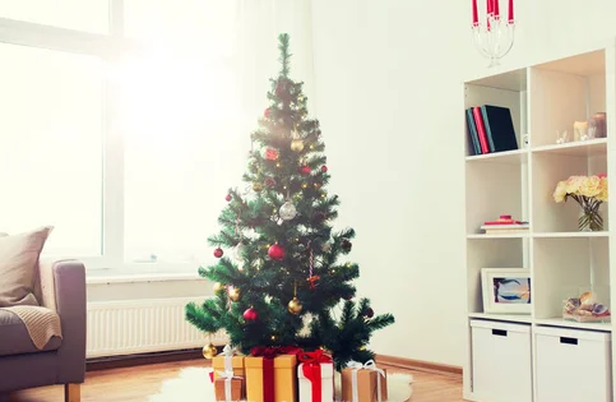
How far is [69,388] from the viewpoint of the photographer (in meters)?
2.96

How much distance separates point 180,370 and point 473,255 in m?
1.74

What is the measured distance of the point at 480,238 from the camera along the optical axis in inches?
135

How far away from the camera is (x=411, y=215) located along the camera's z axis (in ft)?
13.8

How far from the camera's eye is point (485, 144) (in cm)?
339

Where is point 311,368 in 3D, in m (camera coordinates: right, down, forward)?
(0.02, 0.70, 3.10)

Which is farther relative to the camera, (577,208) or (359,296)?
(359,296)

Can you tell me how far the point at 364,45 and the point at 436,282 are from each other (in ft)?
5.06

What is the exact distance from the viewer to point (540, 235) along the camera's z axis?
121 inches

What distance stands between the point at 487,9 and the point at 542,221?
1.03 metres

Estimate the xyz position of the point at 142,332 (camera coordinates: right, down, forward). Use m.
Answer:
(-0.96, 0.76, 4.27)

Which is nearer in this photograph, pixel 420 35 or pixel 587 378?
pixel 587 378

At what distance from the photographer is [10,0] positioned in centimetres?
426

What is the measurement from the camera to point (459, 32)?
156 inches

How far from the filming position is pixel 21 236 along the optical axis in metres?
3.20

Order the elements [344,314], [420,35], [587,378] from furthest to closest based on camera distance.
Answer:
1. [420,35]
2. [344,314]
3. [587,378]

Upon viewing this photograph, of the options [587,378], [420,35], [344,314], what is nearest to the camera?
[587,378]

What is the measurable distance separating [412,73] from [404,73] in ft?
0.22

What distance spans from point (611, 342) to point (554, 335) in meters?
0.25

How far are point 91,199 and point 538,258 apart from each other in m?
2.68

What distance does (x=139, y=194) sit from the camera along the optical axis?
469cm

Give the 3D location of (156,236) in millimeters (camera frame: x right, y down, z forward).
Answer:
(-962, 226, 4714)
